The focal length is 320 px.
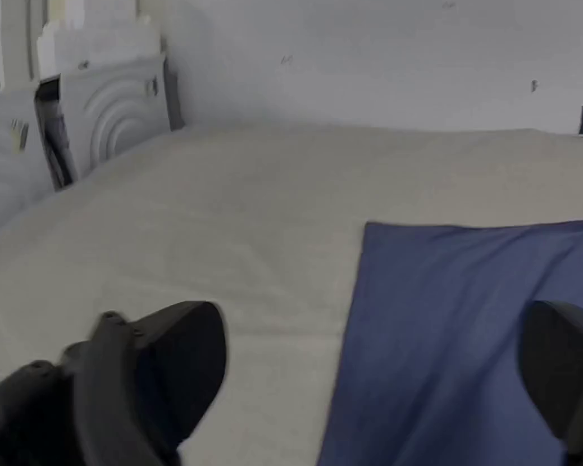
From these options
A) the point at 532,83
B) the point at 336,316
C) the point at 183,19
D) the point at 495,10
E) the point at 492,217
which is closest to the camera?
the point at 336,316

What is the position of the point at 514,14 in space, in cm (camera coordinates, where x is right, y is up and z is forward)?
(74.6, 73.3, 71.3)

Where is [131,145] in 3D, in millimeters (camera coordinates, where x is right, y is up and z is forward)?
(-695, 324, 1233)

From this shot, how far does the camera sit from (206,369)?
0.311ft

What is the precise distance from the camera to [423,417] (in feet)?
0.868

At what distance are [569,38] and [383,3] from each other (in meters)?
0.725

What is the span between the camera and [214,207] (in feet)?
2.244

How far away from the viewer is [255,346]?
379mm

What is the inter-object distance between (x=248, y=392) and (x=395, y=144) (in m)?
0.810

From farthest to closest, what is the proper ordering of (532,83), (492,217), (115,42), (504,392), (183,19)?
(183,19) → (115,42) → (532,83) → (492,217) → (504,392)

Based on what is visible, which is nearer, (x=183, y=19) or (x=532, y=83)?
(x=532, y=83)

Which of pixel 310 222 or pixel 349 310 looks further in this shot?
pixel 310 222

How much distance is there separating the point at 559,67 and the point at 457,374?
114.8 centimetres

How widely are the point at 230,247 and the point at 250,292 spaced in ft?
0.398

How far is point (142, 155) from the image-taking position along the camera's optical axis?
106.9cm

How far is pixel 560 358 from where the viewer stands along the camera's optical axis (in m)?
0.062

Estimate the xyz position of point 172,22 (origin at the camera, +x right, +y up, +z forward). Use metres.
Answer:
(-0.663, 0.986, 1.307)

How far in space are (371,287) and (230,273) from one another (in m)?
0.214

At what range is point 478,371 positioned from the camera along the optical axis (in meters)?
0.287

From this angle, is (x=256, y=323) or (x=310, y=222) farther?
(x=310, y=222)

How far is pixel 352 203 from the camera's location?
2.054ft

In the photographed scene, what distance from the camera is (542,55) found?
74.2 cm

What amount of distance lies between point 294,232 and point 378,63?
2.734 feet
